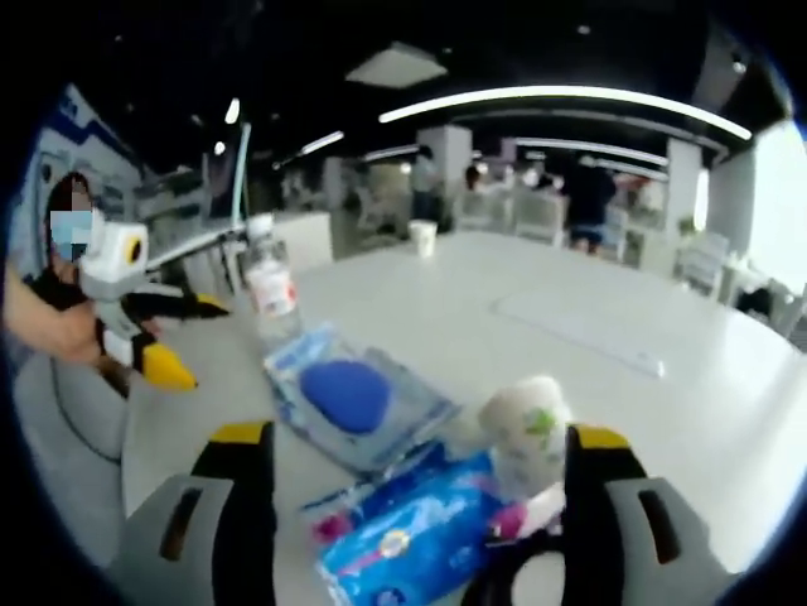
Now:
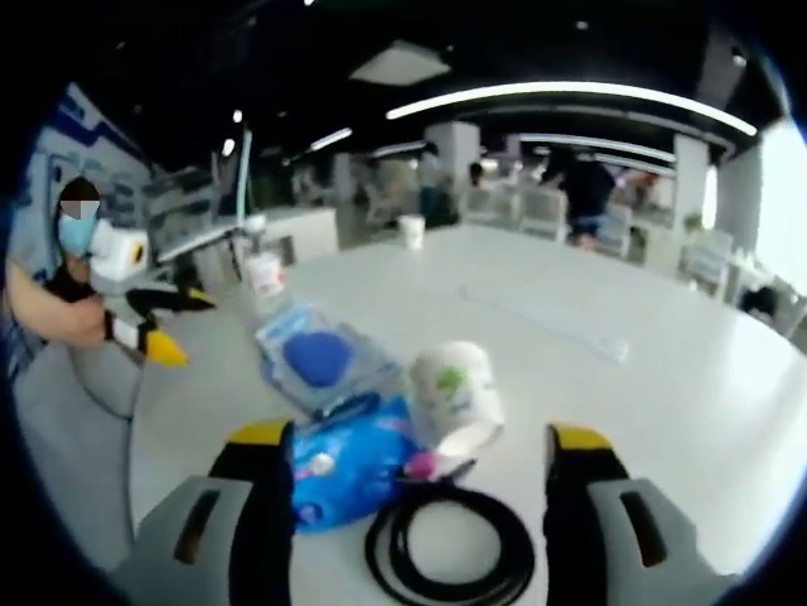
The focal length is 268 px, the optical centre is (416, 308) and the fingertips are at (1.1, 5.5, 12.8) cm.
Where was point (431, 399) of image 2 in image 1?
[519, 448]
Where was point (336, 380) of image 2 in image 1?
[376, 425]
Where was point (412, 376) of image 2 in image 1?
[482, 419]
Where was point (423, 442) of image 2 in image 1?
[509, 496]
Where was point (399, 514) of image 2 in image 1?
[497, 579]
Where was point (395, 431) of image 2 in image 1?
[474, 488]
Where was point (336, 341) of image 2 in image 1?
[366, 372]
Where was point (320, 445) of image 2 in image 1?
[391, 525]
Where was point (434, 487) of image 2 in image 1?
[528, 543]
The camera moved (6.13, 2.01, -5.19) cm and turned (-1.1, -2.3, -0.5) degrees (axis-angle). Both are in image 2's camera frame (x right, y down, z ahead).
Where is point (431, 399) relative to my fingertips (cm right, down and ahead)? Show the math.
Match in image 1: (519, 448)
Lens distortion: too large to triangulate
Estimated depth ≈ 20.2 cm
Right of the camera ≈ 1.2 cm
Down from the camera ≈ 7.2 cm
From the fingertips = (right, down, depth) − fingertips = (1.2, 7.2, 20.2) − (1.1, 5.5, 12.8) = (0.1, 1.7, 7.4) cm
Between the fingers? no
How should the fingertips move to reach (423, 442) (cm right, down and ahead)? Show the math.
Match in image 1: (509, 496)
Lens distortion: too large to triangulate
Estimated depth ≈ 19.1 cm
Right of the camera ≈ 0.5 cm
Down from the camera ≈ 10.5 cm
From the fingertips = (right, down, depth) − fingertips = (0.5, 10.5, 19.1) − (1.1, 5.5, 12.8) = (-0.6, 5.0, 6.3) cm
Between the fingers? no
